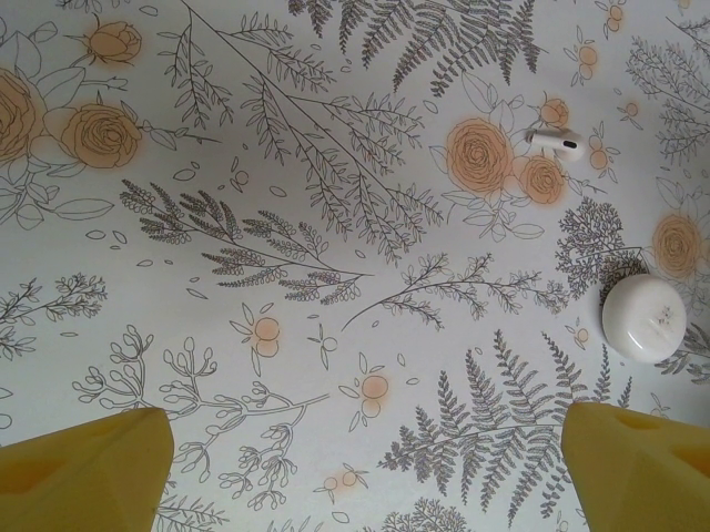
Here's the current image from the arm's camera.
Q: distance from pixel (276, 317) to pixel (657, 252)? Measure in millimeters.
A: About 232 millimeters
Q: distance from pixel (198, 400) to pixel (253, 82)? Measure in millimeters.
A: About 142 millimeters
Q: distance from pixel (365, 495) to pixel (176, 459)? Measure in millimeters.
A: About 87 millimeters
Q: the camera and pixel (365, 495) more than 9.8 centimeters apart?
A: Yes
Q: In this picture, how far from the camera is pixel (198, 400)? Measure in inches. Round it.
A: About 7 inches
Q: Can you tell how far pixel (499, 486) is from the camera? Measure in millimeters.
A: About 223 millimeters
